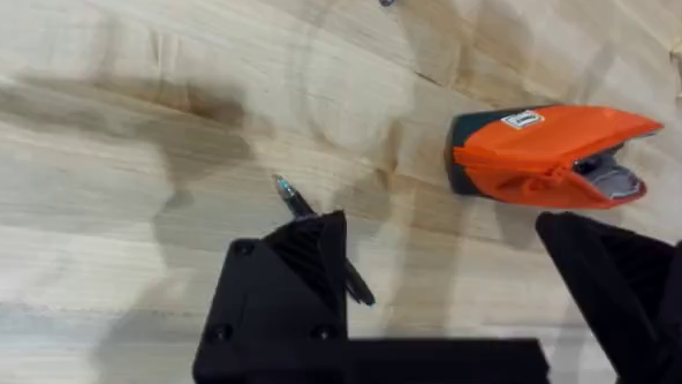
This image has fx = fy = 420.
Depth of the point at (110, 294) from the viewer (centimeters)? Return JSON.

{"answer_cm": 27.5}

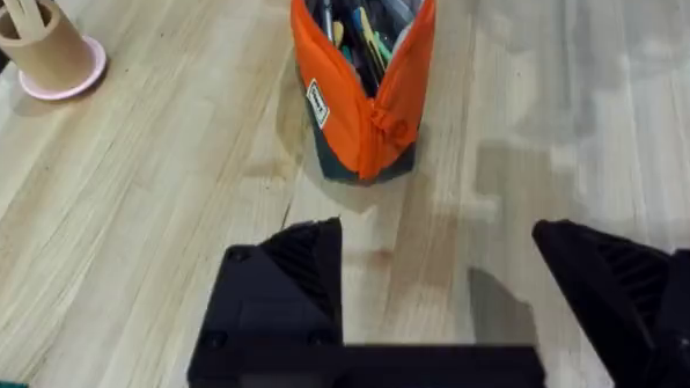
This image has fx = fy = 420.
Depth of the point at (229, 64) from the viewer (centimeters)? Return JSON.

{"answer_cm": 41.3}

